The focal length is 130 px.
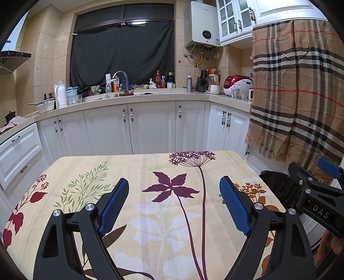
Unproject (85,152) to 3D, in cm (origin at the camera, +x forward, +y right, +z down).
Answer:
(113.7, -90.8, 7.9)

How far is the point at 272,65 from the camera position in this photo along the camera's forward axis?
16.74 inches

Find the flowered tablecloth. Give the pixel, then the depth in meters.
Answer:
[150,172], 0.382 meters

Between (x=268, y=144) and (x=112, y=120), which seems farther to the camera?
(x=112, y=120)

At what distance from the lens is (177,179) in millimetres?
355

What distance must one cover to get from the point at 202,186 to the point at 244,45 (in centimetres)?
155.0

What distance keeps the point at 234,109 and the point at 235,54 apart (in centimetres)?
96.0

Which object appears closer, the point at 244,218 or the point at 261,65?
the point at 244,218

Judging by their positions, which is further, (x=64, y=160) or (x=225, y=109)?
(x=225, y=109)

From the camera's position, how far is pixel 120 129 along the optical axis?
45.24 inches

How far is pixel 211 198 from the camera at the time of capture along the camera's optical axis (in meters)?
0.285

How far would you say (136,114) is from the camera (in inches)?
44.52

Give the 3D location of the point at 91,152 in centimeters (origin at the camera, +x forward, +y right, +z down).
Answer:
(115.6, -83.8, 8.3)

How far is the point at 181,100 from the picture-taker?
1171 millimetres

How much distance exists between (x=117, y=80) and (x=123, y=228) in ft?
5.548

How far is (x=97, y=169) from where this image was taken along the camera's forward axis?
38.2 centimetres

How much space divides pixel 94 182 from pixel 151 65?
164.5cm

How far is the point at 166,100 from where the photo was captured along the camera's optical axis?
112.3 cm
